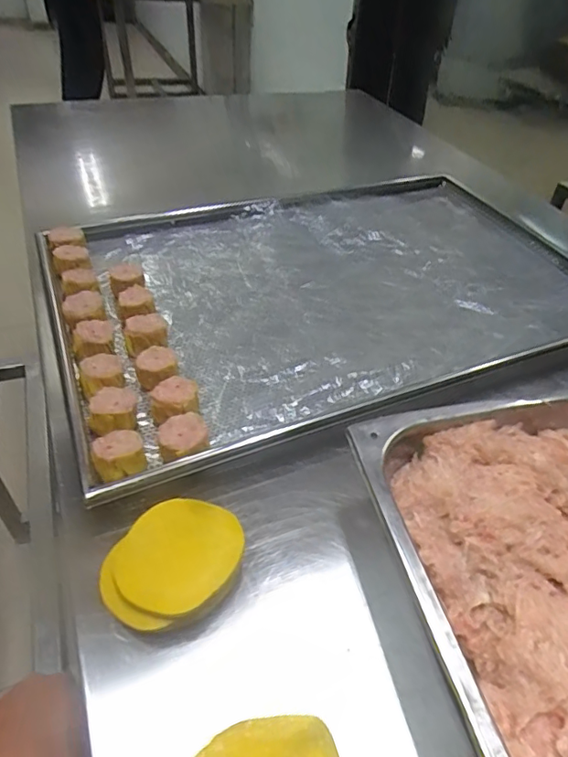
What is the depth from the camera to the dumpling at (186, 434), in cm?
41.7
